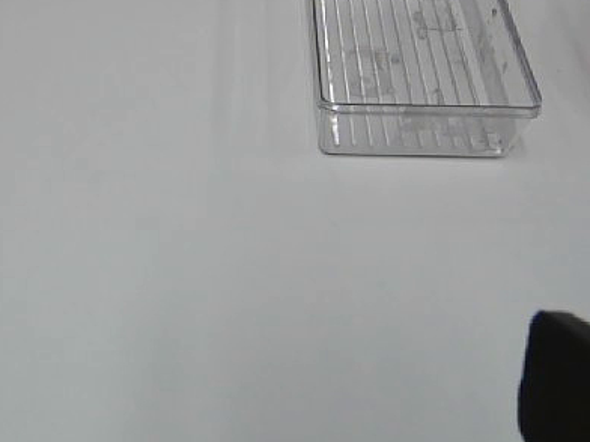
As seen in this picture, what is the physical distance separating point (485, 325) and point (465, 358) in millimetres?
25

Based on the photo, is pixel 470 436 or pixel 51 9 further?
pixel 51 9

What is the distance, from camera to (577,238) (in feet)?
1.505

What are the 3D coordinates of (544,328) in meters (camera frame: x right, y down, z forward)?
(0.038, 0.016, 0.119)

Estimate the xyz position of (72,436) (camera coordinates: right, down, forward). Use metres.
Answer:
(-0.106, 0.103, 0.357)

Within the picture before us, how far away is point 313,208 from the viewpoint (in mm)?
454

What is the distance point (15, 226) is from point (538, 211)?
1.027ft

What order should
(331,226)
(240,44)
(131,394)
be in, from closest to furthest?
(131,394), (331,226), (240,44)

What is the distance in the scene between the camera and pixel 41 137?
0.467m

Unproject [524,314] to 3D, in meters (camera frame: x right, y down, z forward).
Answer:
(0.124, 0.050, 0.423)

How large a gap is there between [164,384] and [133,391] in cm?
1.6

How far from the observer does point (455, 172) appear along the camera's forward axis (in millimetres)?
483

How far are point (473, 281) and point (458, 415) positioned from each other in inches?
3.21

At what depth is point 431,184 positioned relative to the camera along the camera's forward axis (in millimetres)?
475

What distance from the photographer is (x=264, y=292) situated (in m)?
0.414

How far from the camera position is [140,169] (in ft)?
1.507

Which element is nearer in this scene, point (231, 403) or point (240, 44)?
point (231, 403)

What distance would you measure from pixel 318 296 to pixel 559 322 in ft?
0.990

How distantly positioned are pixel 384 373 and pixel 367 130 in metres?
0.152

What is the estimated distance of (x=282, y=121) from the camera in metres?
0.496

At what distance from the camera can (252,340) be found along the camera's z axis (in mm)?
396

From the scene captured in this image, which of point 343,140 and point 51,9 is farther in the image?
point 51,9

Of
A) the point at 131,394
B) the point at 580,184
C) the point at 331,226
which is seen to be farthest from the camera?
the point at 580,184
